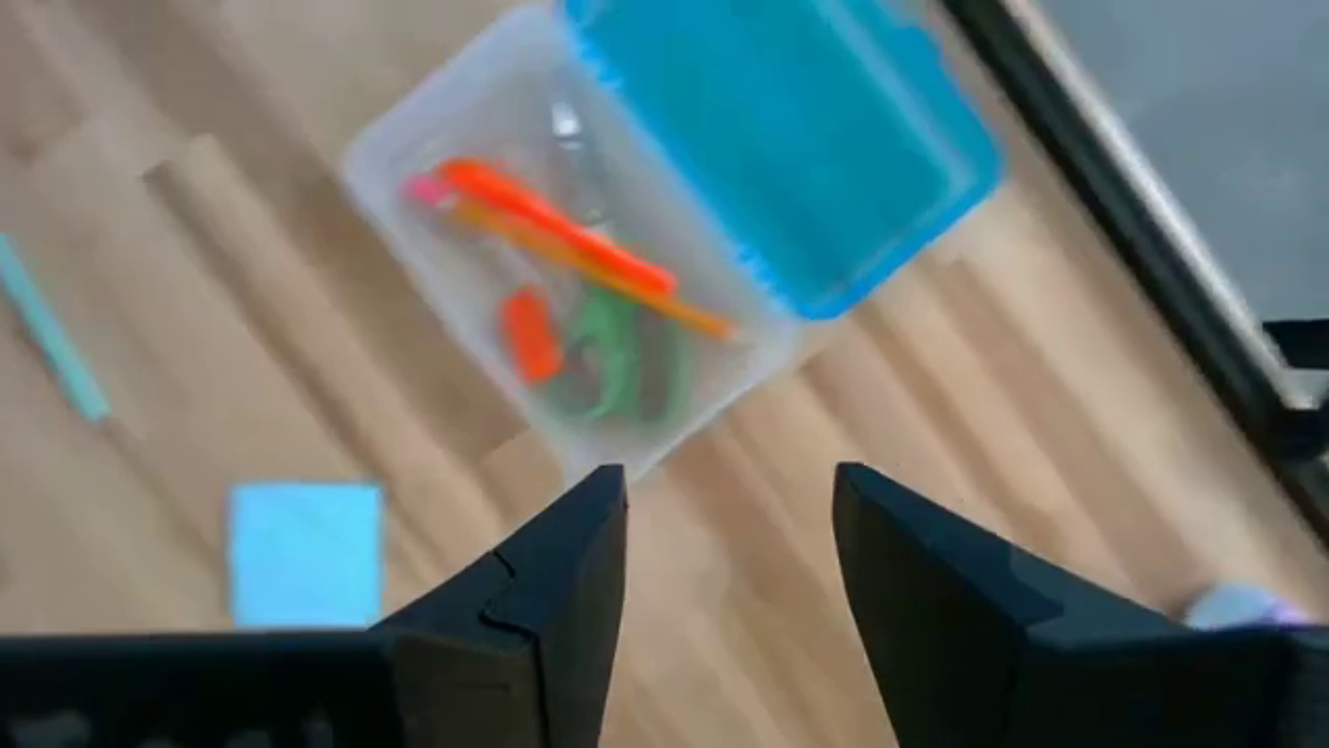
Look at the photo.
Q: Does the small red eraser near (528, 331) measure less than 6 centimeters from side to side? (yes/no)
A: Yes
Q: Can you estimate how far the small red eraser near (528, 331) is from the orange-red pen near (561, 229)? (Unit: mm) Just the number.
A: 57
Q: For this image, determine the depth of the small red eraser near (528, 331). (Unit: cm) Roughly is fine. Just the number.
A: 36
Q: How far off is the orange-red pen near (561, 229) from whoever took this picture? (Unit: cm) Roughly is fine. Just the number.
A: 35
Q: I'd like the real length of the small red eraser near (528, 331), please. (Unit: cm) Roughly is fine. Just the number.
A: 5
